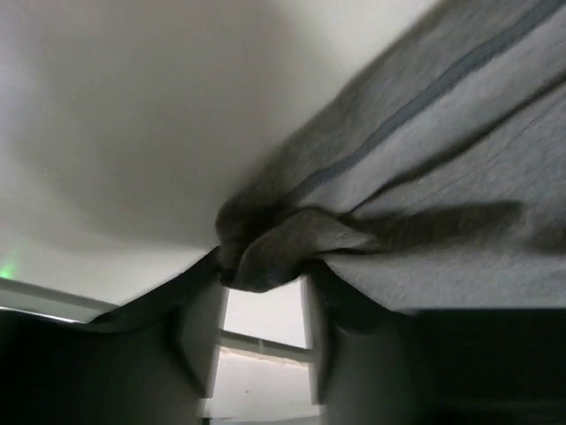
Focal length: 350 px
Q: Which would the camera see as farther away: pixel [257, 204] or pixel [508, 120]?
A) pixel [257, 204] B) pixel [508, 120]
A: A)
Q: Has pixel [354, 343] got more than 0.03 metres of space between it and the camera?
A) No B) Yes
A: B)
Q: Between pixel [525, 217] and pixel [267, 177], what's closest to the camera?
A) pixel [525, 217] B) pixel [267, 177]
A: B)
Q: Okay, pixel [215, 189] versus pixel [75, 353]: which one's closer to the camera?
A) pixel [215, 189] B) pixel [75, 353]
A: B)
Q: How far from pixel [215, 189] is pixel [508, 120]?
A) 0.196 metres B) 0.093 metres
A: B)
